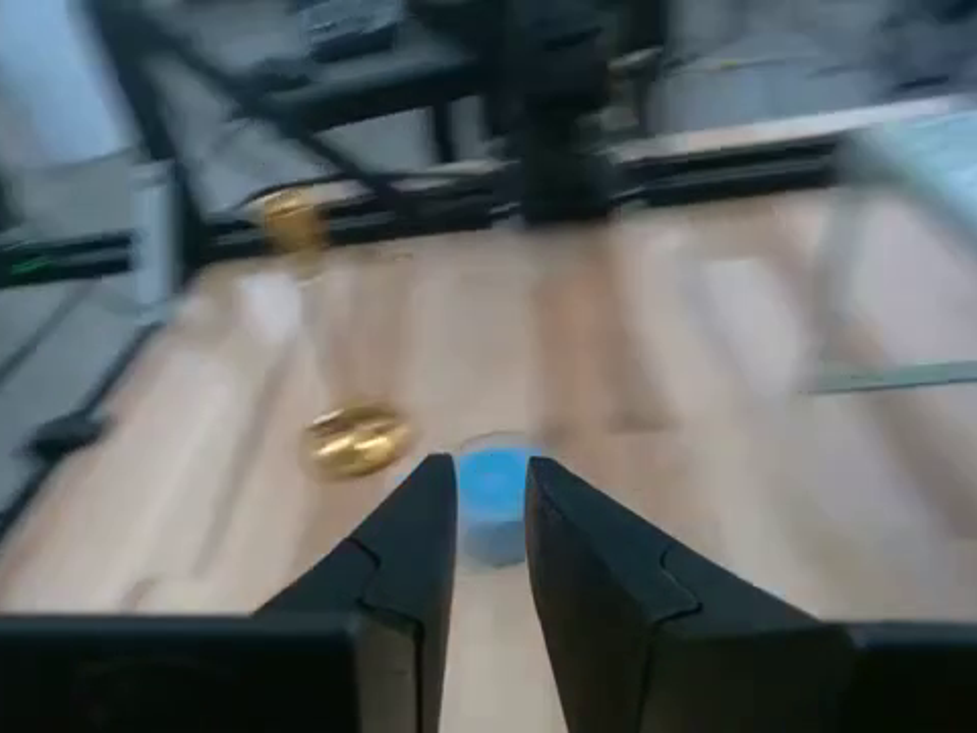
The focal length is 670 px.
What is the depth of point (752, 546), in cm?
30.3
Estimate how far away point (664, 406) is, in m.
0.388
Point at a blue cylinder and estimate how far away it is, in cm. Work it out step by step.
Pixel: (493, 499)
Edge pixels: (482, 565), (500, 445)
Size in the image = sqrt((500 - 482)^2 + (565 - 445)^2) = 121 px
Real size ≈ 5.9 cm
Distance from the camera = focal length * real size / size in the image = 670 * 5.9 / 121 = 32.7 cm
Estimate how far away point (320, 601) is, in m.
0.061
